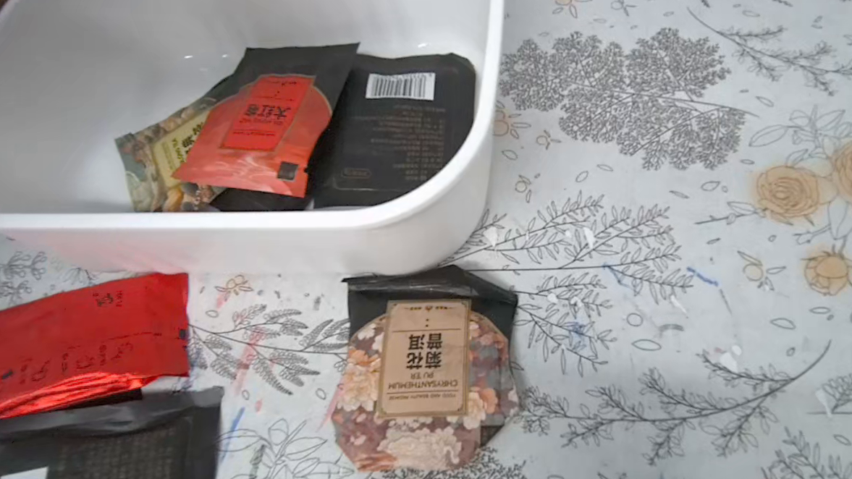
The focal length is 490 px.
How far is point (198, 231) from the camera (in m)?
0.171
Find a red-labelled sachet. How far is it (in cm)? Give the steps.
Position in the image: (49, 354)
Edges: (21, 305), (51, 409)
Apparent size = sqrt((51 - 21)**2 + (409 - 305)**2) = 108 px
True size ~ 4.7 cm
Depth = focal length * true size / apparent size = 490 * 4.7 / 108 = 21.3 cm
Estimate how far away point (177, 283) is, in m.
0.236
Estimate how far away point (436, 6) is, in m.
0.258
